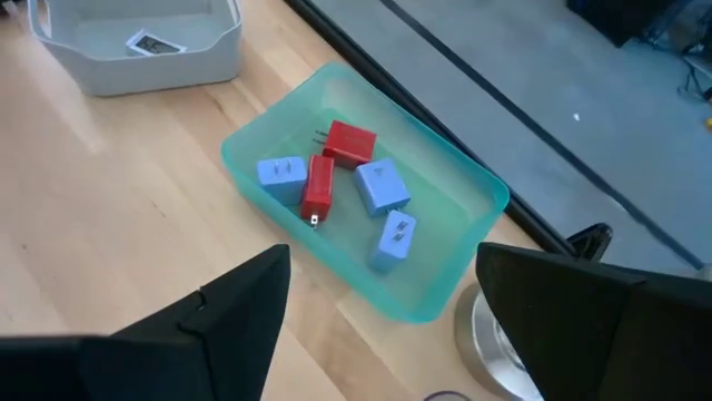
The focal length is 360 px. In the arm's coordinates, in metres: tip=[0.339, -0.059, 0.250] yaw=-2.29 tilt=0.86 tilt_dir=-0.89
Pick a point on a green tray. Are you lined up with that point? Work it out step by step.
Green tray: at (458, 194)
Going straight down, the gripper lands at: (313, 347)
Offset right in the image ≈ 0.167 m
Offset up in the image ≈ 0.175 m
Image right, in the arm's axes = (cos(yaw), sin(yaw)) = (cos(-2.29), sin(-2.29)) = (-0.659, -0.752)
Image up, in the arm's axes = (-sin(yaw), cos(yaw)) = (0.752, -0.659)
Move = offset right × image right + offset up × image up = 0.167 × (-0.659, -0.752) + 0.175 × (0.752, -0.659) = (0.022, -0.241) m
Target = tip + move = (0.339, -0.059) + (0.022, -0.241) = (0.361, -0.300) m
Distance to move = √(0.022² + (-0.241)²) = 0.242 m
Lined up (within 0.02 m)? 0.242 ≥ 0.02, so no
